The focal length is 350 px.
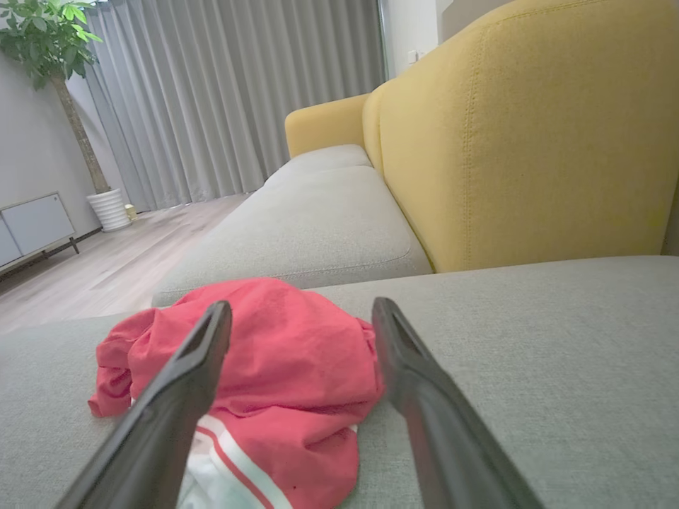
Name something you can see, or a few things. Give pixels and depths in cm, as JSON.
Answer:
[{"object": "garment", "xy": [281, 366], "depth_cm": 21.0}]

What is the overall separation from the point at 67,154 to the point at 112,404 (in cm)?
374.0

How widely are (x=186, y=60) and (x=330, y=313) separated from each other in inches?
155.39

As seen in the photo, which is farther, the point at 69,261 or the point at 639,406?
the point at 69,261

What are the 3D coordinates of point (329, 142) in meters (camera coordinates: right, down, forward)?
(-0.089, -0.867, 2.797)

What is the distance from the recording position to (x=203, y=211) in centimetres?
322.6

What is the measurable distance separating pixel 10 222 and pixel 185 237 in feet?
3.638

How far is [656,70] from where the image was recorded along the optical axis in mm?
464

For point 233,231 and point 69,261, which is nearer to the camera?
point 233,231

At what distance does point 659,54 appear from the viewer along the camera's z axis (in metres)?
0.461

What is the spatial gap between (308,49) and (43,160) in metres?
2.547

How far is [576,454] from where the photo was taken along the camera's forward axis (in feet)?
0.654

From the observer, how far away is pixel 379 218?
2.596 ft

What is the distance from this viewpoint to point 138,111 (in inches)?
138.50

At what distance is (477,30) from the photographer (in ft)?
1.657

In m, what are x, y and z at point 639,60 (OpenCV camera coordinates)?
(0.358, -0.233, 0.461)

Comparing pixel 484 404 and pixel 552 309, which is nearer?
pixel 484 404

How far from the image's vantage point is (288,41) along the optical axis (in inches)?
131.69
